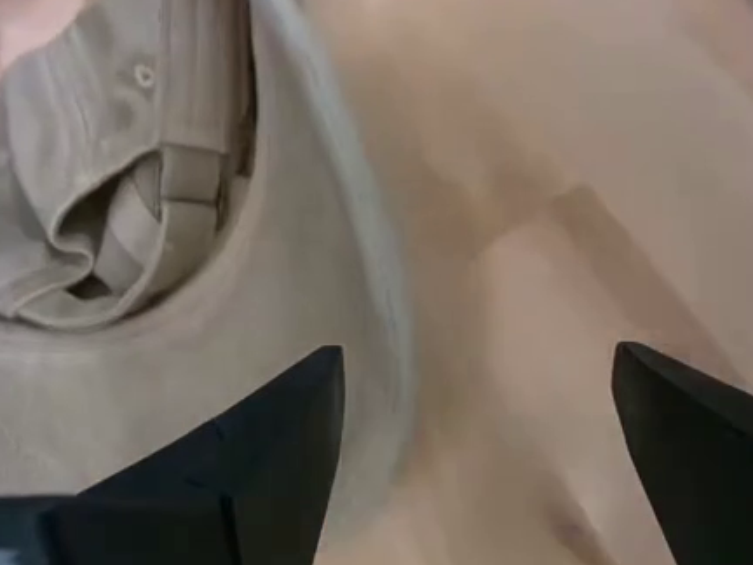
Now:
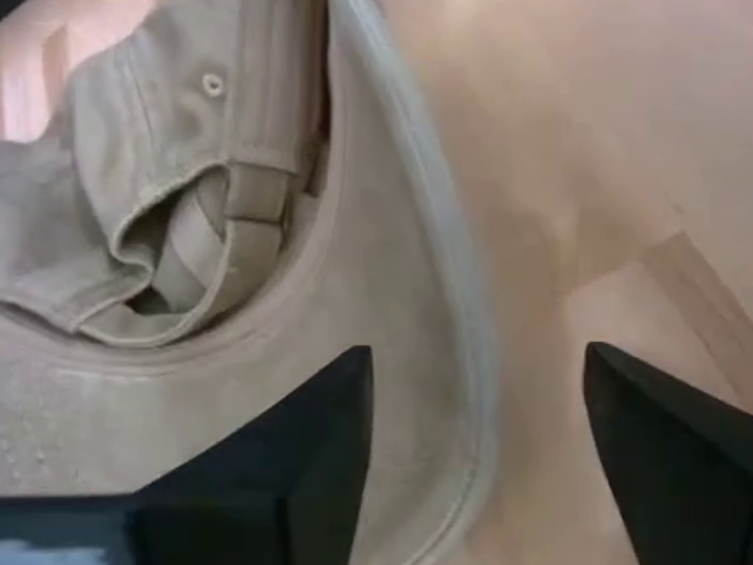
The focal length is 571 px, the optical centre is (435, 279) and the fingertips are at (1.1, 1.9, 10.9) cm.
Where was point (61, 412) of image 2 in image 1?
[2, 392]
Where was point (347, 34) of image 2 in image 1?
[265, 15]
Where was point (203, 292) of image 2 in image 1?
[140, 271]
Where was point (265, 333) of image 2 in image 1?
[202, 307]
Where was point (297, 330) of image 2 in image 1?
[231, 301]
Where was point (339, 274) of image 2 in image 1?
[269, 245]
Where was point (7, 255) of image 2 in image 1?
out of view
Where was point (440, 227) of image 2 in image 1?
[355, 198]
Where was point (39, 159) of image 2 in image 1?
out of view
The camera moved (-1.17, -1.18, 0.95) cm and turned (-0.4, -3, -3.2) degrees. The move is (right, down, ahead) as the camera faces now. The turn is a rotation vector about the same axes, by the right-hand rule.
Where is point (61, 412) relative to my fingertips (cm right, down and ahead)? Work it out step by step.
Same point in image 1: (2, 392)
Lens distortion: small
Corrected for the turn = (2, 392) rotated by (0.4, 3, 3.2) degrees = (43, 361)
Shift in y = 361 - 412 = -51 px
Pixels from centre = 361 - 279 = 82 px
Depth = (focal length * move down - pixels from centre * move ahead) / shift = (571 * (-1.18) - 82 * 0.95) / (-51) = (-673.78 - 77.9) / (-51) = -751.68 / (-51) = 14.7 cm
Right of the camera = (x - centre x) * depth / focal length = (61 - 435) * 14.7 / 571 = -9.6 cm
Down from the camera = (y - centre y) * depth / focal length = (412 - 279) * 14.7 / 571 = 3.4 cm
From the fingertips = (right, down, depth) - fingertips = (-9.6, 3.4, 14.7) - (1.1, 1.9, 10.9) = (-10.7, 1.5, 3.8) cm
Between the fingers? no
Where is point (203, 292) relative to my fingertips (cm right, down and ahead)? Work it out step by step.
Same point in image 1: (140, 271)
Lens distortion: small
Corrected for the turn = (140, 271) rotated by (0.4, 3, 3.2) degrees = (178, 252)
Shift in y = 252 - 292 = -40 px
Pixels from centre = 252 - 279 = -27 px
Depth = (focal length * move down - pixels from centre * move ahead) / shift = (571 * (-1.18) - (-27) * 0.95) / (-40) = (-673.78 - (-25.65)) / (-40) = -648.13 / (-40) = 16.2 cm
Right of the camera = (x - centre x) * depth / focal length = (203 - 435) * 16.2 / 571 = -6.6 cm
Down from the camera = (y - centre y) * depth / focal length = (292 - 279) * 16.2 / 571 = 0.4 cm
From the fingertips = (right, down, depth) - fingertips = (-6.6, 0.4, 16.2) - (1.1, 1.9, 10.9) = (-7.7, -1.5, 5.3) cm
Between the fingers? no
